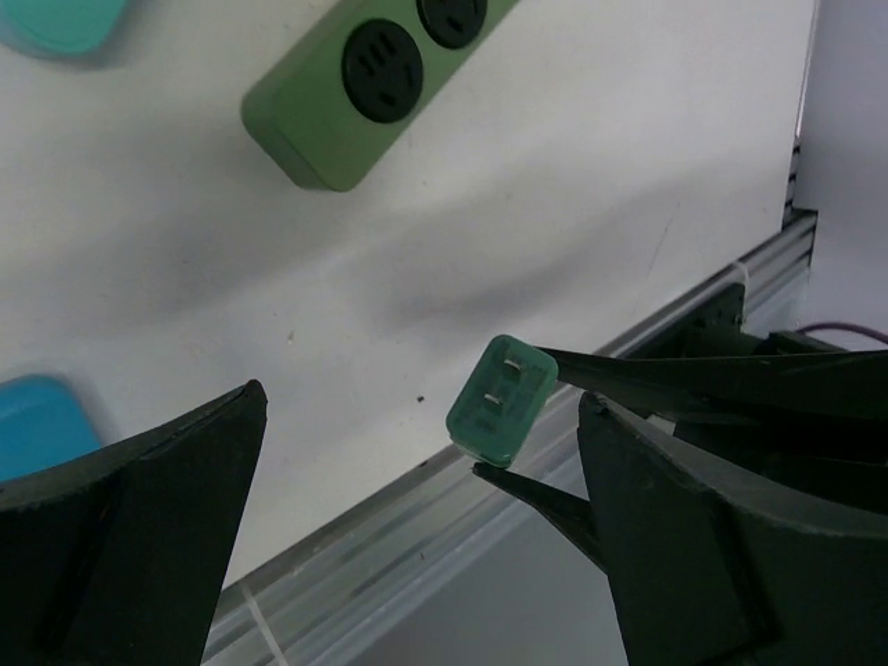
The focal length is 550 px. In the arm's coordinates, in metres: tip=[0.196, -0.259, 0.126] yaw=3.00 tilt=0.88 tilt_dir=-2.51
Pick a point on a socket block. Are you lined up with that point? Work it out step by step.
Socket block: pixel (300, 111)
Spot straight below the gripper: (253, 314)
Offset right in the image ≈ 0.012 m
Offset up in the image ≈ 0.079 m
Image right, in the arm's axes = (cos(yaw), sin(yaw)) = (cos(3.00), sin(3.00)) = (-0.990, 0.141)
Image up, in the arm's axes = (-sin(yaw), cos(yaw)) = (-0.141, -0.990)
Move = offset right × image right + offset up × image up = 0.012 × (-0.990, 0.141) + 0.079 × (-0.141, -0.990) = (-0.023, -0.077) m
Target = tip + move = (0.196, -0.259) + (-0.023, -0.077) = (0.173, -0.336) m
Length of the move = √((-0.023)² + (-0.077)²) = 0.080 m
Lined up (within 0.02 m)? 0.080 ≥ 0.02, so no
